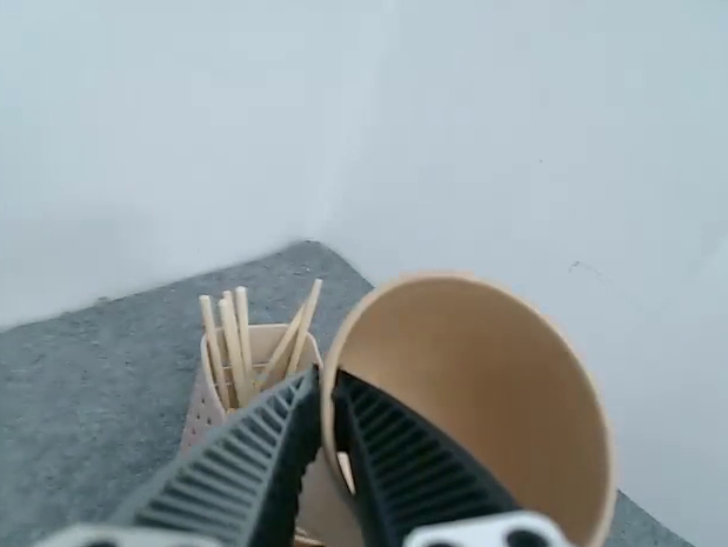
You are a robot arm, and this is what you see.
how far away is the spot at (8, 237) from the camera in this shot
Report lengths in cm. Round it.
48 centimetres.

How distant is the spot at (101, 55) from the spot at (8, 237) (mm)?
184 millimetres.

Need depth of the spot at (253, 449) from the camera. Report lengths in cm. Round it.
10 centimetres.

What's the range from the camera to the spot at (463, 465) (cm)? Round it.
9 centimetres.

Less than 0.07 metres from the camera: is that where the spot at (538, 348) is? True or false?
False.

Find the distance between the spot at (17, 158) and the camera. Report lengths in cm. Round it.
44 centimetres.

